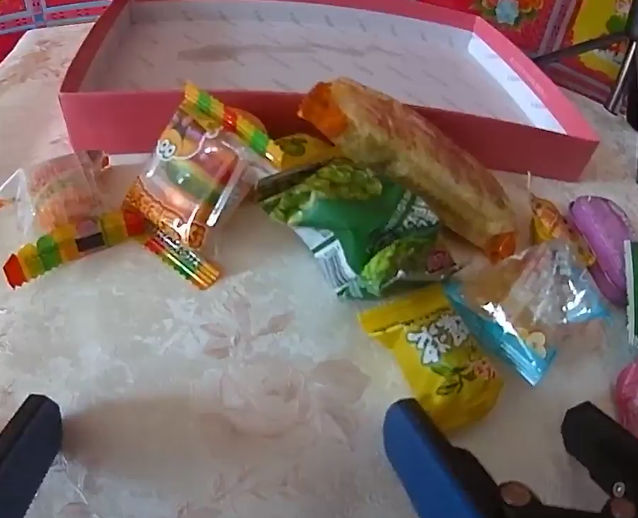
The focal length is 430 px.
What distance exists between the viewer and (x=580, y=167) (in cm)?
21.7

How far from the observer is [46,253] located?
0.12 metres

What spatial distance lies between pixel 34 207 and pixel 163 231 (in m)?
0.05

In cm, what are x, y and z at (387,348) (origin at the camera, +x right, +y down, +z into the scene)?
(2.2, 2.7, 12.9)

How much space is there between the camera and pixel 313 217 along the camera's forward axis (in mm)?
121

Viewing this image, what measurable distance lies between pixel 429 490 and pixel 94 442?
0.282 ft

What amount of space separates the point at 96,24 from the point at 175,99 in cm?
10.2

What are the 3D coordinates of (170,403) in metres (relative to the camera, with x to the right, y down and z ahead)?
(-0.040, 0.040, 0.108)

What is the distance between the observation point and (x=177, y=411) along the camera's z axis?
0.352 ft

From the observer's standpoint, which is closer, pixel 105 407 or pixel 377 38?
pixel 105 407

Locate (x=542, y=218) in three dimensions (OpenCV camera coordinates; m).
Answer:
(0.096, -0.018, 0.165)

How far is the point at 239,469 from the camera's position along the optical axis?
0.10m

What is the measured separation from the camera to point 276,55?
24.4 centimetres

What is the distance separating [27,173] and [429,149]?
0.467 ft

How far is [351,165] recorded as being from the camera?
137mm

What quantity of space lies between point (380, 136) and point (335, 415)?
0.278ft

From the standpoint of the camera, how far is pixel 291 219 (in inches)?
4.78

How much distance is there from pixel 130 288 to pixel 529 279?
0.422 ft

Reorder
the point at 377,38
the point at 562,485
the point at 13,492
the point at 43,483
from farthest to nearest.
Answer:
the point at 377,38 → the point at 562,485 → the point at 43,483 → the point at 13,492

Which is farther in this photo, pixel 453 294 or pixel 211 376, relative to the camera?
pixel 453 294

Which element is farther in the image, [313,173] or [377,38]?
[377,38]

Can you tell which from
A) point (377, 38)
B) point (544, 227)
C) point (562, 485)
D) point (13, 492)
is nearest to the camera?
point (13, 492)

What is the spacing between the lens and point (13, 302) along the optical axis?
0.11m
